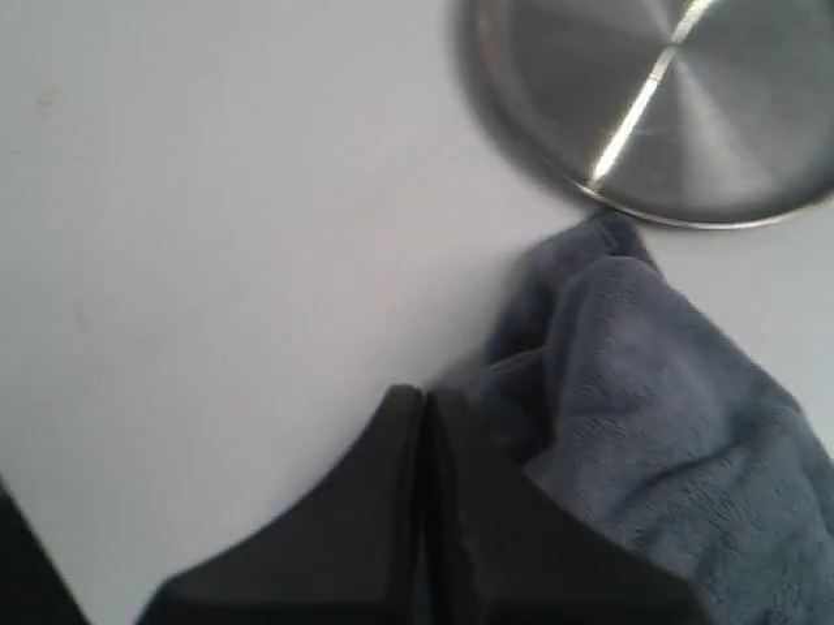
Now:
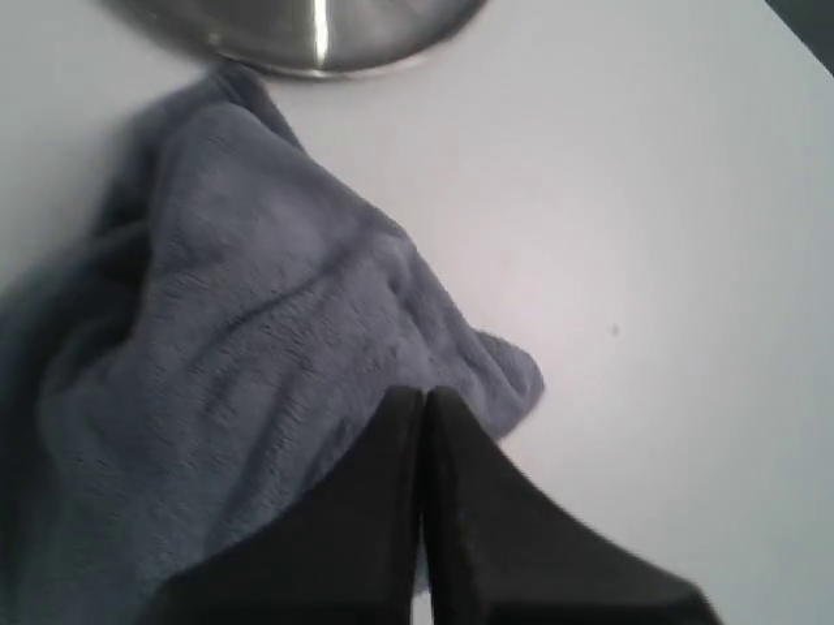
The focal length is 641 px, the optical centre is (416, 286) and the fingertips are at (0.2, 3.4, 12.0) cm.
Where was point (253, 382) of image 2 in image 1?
[675, 546]
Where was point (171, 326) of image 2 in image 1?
[595, 467]
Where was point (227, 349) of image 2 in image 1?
[649, 504]
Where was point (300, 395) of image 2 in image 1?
[723, 573]
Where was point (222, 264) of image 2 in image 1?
[638, 415]
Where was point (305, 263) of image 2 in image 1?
[716, 429]
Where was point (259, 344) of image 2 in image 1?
[680, 507]
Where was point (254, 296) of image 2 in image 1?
[671, 454]
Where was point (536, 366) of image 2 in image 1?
out of view
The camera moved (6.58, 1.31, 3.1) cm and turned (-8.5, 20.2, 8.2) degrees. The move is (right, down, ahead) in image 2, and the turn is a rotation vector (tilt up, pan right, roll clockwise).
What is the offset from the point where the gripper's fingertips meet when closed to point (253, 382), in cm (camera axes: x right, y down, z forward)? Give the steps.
Same point in image 1: (675, 546)
Lens distortion: small
With the camera's turn undone = (675, 546) rotated by (8.5, -20.2, -8.2) degrees = (454, 406)
Disparity in x = 454 - 253 = 201 px
Pixels from centre = 454 - 416 = 38 px
Depth = (focal length · move right - pixels from centre · move ahead) / disparity = (641 · 6.58 - 38 · 3.1) / 201 = (4217.78 - 117.8) / 201 = 4099.98 / 201 = 20.4 cm
Right of the camera = (x - centre x) · depth / focal length = (253 - 416) · 20.4 / 641 = -5.2 cm
Down from the camera = (y - centre y) · depth / focal length = (382 - 286) · 20.4 / 641 = 3.1 cm
From the fingertips = (right, down, depth) - fingertips = (-5.2, 3.1, 20.4) - (0.2, 3.4, 12.0) = (-5.4, -0.3, 8.4) cm
Between the fingers? no
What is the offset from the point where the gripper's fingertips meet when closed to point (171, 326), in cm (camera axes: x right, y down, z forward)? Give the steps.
Same point in image 1: (595, 467)
Lens distortion: small
With the camera's turn undone = (595, 467) rotated by (8.5, -20.2, -8.2) degrees = (379, 353)
Disparity in x = 379 - 171 = 208 px
Pixels from centre = 379 - 416 = -37 px
Depth = (focal length · move right - pixels from centre · move ahead) / disparity = (641 · 6.58 - (-37) · 3.1) / 208 = (4217.78 - (-114.7)) / 208 = 4332.48 / 208 = 20.8 cm
Right of the camera = (x - centre x) · depth / focal length = (171 - 416) · 20.8 / 641 = -8.0 cm
Down from the camera = (y - centre y) · depth / focal length = (326 - 286) · 20.8 / 641 = 1.3 cm
From the fingertips = (right, down, depth) - fingertips = (-8.0, 1.3, 20.8) - (0.2, 3.4, 12.0) = (-8.2, -2.1, 8.8) cm
Between the fingers? no
